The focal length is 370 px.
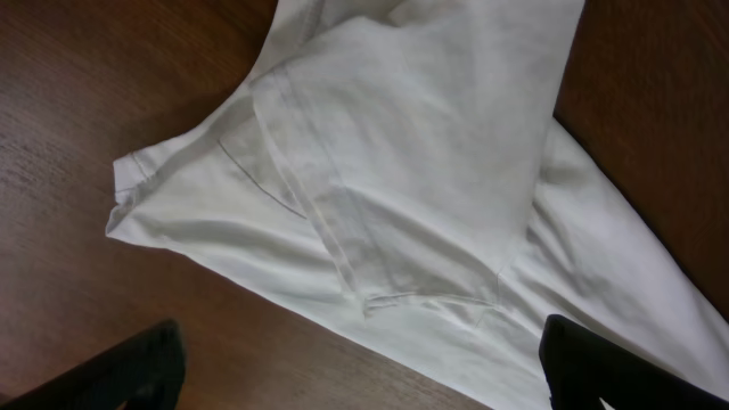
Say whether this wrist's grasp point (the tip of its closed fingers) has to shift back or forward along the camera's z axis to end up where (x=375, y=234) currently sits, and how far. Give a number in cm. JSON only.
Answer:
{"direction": "forward", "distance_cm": 14.7}

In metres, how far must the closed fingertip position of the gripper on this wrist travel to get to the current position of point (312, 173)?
0.142

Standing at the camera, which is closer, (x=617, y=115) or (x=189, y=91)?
(x=189, y=91)

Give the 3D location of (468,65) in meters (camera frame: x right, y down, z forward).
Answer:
(0.058, -0.080, 0.208)

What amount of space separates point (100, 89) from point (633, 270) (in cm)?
36.7

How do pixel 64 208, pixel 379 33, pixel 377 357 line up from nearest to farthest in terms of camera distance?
pixel 379 33, pixel 64 208, pixel 377 357

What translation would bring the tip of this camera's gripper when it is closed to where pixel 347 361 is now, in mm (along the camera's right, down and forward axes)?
(-12, 83, 181)

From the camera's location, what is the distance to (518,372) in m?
0.294

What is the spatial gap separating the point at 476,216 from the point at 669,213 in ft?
0.465

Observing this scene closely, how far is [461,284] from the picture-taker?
256 mm

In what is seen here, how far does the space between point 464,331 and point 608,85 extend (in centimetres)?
19.1

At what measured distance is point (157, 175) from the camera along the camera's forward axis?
21.7 centimetres

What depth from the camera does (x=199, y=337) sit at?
0.845ft

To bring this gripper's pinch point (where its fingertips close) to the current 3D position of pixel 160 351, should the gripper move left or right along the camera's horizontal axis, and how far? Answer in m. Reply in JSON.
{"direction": "left", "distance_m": 0.046}

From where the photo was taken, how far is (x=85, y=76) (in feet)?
0.639

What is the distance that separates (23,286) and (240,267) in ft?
0.448

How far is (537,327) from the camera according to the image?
0.272m

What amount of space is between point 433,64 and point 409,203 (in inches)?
3.29

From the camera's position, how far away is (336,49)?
0.653ft

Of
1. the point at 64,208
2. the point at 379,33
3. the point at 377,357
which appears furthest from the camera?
the point at 377,357

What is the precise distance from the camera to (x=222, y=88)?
0.667 ft

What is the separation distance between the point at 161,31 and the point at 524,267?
0.265 meters

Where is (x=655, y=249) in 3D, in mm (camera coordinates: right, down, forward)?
(211, 32, 267)

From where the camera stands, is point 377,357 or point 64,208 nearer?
point 64,208

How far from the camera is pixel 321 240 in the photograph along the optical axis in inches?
9.42

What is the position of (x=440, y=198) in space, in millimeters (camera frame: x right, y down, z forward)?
(48, -5, 237)

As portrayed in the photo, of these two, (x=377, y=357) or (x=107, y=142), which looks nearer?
(x=107, y=142)
